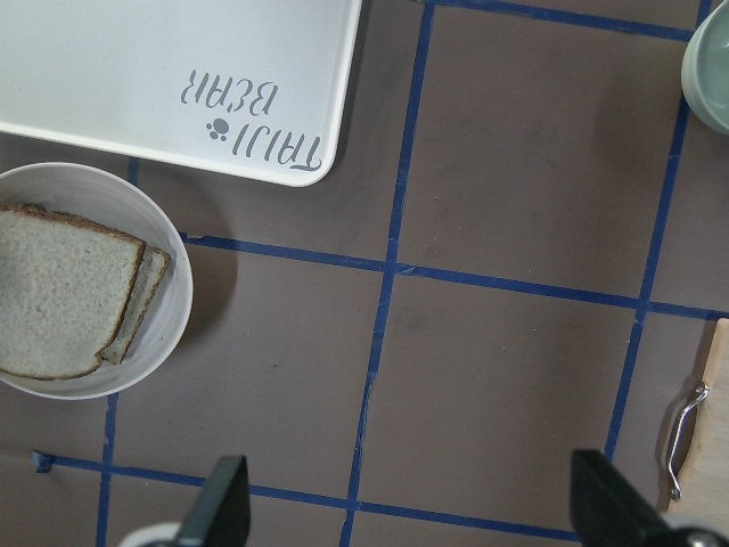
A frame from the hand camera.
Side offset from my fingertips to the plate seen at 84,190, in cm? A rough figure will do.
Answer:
Just about 27 cm left.
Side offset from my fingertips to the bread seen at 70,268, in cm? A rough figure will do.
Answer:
Just about 27 cm left.
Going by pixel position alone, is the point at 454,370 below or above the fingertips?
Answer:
In the picture, the point at 454,370 is above the fingertips.
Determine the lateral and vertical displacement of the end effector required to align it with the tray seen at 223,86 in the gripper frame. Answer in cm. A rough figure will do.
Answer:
Shift 14 cm left and 20 cm up.
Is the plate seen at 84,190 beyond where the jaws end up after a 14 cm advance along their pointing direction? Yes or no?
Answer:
Yes.
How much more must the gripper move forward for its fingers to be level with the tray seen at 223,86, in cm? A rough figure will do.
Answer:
Estimated 33 cm.
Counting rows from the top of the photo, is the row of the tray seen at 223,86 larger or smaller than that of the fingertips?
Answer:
The row number is smaller for the tray seen at 223,86.
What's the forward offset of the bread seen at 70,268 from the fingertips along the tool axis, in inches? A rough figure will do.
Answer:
About 12 in.
